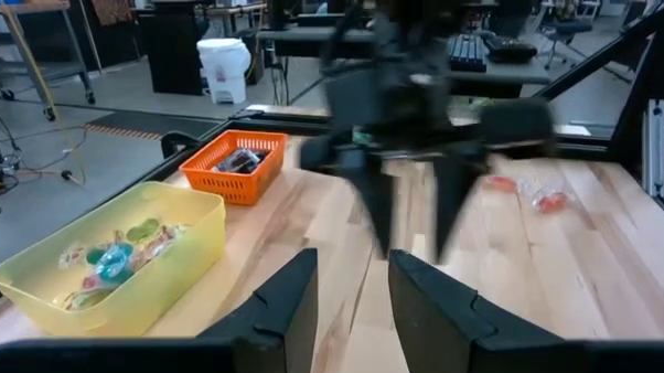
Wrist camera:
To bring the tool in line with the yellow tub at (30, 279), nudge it left.
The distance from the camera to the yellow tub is 332 millimetres.
